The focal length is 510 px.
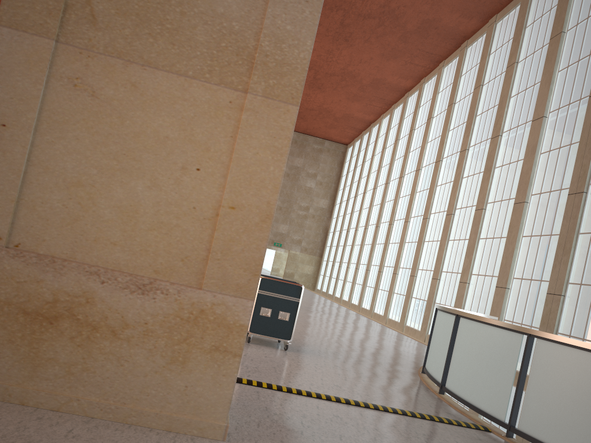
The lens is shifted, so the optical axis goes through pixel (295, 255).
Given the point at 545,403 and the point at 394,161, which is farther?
the point at 394,161

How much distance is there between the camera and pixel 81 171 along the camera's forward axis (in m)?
5.04

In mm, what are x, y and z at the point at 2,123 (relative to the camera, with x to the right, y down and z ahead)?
(-2824, -1269, 4915)

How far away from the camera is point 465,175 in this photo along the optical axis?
26606 millimetres

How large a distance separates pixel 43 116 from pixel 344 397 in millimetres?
5921

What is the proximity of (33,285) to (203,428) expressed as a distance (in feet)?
7.18

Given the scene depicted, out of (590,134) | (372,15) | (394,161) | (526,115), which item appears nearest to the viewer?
(590,134)

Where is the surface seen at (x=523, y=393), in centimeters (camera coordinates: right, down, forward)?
(797, 485, 1783)

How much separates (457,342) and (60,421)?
7668 millimetres

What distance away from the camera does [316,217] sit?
60.0 metres

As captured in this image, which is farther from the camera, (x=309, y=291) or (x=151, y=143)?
(x=309, y=291)

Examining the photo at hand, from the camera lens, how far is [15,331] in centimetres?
494

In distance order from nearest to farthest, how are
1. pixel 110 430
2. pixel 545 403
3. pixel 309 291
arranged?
1. pixel 110 430
2. pixel 545 403
3. pixel 309 291

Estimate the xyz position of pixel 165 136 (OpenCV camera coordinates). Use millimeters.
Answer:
(-1312, -1190, 5149)

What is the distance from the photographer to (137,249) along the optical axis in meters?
5.12

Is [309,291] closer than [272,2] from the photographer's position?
No

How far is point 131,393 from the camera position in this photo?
5.09m

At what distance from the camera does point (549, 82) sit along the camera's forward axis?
20455 millimetres

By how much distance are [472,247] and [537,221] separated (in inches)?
179

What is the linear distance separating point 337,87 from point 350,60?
5862mm

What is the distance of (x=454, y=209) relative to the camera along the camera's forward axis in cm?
2677

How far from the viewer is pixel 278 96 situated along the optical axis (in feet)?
17.3

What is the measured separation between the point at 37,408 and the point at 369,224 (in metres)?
39.3
